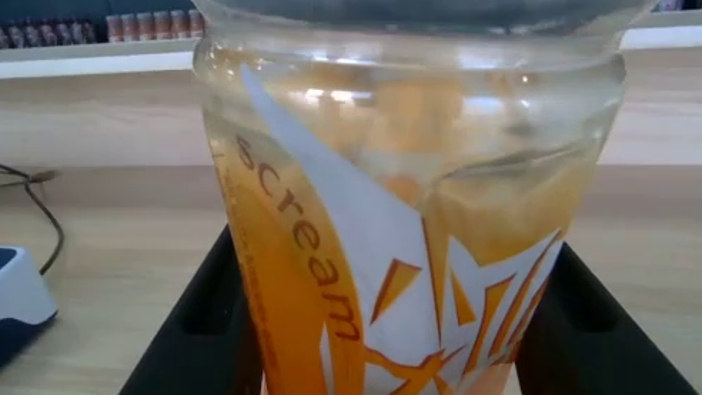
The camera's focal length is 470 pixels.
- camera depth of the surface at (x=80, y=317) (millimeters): 381
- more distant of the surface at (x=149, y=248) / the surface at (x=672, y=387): surface at (x=149, y=248)
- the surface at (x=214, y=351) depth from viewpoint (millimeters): 76
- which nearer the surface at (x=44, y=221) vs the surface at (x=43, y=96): surface at (x=44, y=221)
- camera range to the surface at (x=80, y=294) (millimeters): 411
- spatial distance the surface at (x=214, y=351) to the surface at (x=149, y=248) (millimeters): 437
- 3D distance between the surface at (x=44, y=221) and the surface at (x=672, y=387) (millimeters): 634
